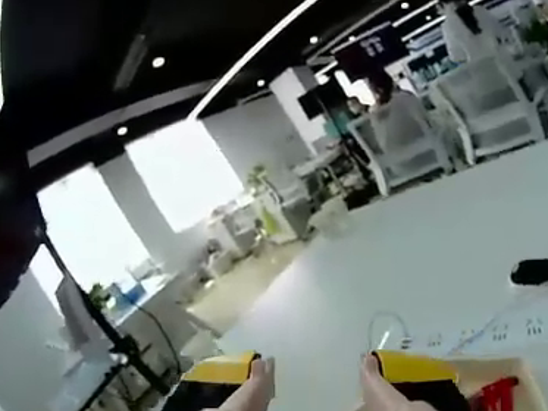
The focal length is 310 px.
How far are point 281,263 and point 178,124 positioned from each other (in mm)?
3460

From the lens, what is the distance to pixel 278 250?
415.8 centimetres

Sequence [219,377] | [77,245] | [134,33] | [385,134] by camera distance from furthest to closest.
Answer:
1. [77,245]
2. [134,33]
3. [385,134]
4. [219,377]

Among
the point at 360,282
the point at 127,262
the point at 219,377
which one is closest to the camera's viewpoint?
the point at 219,377

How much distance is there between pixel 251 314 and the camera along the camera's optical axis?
2.443 feet

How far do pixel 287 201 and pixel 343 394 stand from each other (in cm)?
354.2

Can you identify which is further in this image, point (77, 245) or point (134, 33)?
point (77, 245)

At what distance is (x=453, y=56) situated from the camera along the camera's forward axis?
5.493 feet

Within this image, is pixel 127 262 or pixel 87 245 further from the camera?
pixel 127 262

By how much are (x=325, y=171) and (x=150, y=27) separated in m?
2.804

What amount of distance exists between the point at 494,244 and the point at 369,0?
5.512m

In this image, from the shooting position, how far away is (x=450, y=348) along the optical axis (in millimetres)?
294

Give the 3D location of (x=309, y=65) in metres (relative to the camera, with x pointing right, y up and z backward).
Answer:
(0.632, 2.780, -5.691)

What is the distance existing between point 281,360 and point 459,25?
208.4cm

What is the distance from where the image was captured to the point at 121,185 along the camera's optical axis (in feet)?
15.156

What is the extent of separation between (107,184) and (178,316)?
10.751 feet

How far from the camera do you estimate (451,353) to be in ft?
0.942

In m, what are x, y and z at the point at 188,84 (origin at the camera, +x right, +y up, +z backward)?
(-1.381, 1.882, -4.509)

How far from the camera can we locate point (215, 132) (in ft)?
18.290

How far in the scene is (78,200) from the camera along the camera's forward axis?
4.147 metres

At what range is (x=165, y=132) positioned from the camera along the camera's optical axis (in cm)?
527.7

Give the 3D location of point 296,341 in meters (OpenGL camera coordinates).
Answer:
(0.035, -0.245, -0.524)
